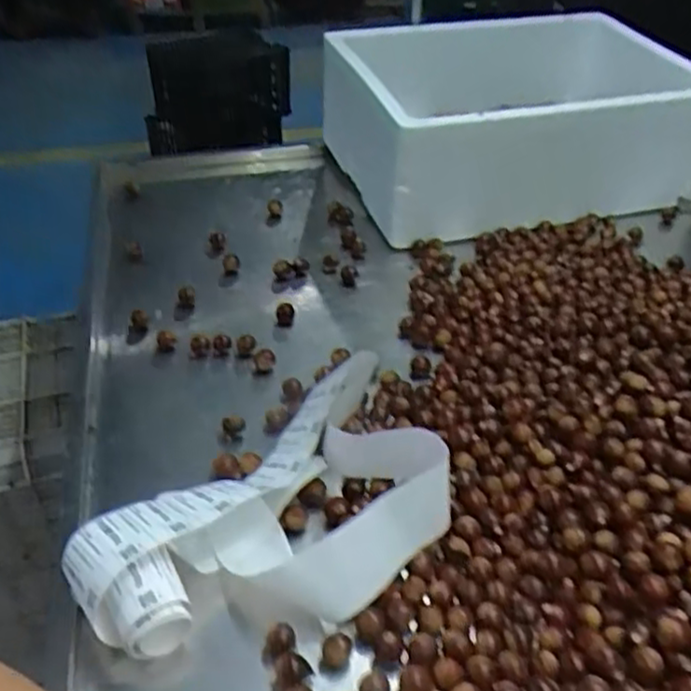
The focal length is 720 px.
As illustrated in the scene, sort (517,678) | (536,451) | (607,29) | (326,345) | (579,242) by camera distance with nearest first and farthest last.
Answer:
(517,678), (536,451), (326,345), (579,242), (607,29)

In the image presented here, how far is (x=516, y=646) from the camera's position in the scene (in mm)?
532

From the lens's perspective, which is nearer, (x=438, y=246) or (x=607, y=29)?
(x=438, y=246)

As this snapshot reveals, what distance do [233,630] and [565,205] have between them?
0.77m

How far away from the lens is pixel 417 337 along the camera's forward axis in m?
0.84

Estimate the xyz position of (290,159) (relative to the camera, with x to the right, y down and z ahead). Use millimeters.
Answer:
(-90, -307, 1181)

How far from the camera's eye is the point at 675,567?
0.55 m

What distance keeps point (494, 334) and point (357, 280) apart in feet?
0.64

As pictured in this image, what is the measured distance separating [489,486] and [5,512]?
2.407 ft

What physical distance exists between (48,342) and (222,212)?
41.2 centimetres

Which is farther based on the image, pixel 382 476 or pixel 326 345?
pixel 326 345

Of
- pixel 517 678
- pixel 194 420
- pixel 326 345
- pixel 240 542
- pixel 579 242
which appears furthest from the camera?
pixel 579 242

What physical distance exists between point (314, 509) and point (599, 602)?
24.9 cm

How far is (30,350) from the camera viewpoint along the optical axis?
1.18m

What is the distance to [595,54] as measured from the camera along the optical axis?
1.21m

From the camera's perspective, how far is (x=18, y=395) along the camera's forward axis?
1.12m

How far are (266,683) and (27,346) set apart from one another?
32.56 inches

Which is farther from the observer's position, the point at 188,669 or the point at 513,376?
the point at 513,376

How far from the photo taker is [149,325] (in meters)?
0.83

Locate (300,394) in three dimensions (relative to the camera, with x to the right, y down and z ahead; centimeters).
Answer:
(-4.7, 5.1, 74.2)

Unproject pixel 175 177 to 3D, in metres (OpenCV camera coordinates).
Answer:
(-0.261, -0.257, 1.099)

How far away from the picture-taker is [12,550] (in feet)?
3.50

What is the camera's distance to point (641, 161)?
0.99 m
